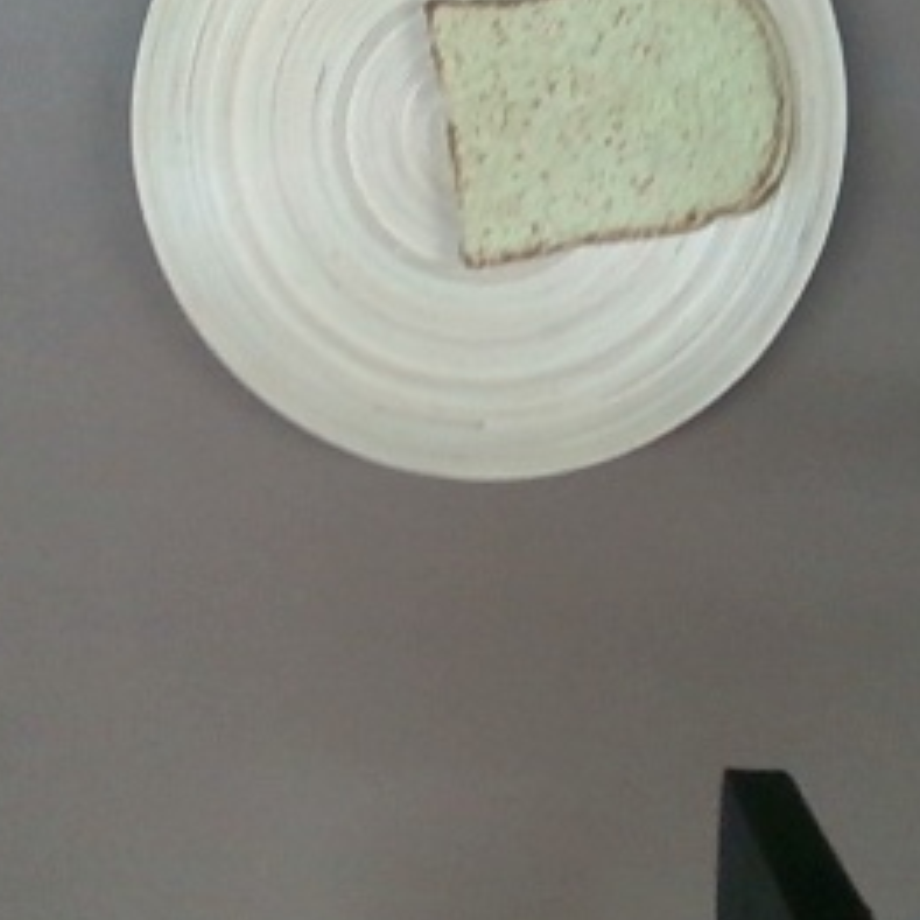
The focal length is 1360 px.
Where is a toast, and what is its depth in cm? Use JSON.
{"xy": [606, 113], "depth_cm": 56.8}
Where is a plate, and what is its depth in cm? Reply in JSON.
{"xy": [292, 183], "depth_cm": 60.5}
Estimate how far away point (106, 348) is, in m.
0.65
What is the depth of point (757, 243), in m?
0.57
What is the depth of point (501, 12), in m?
0.57
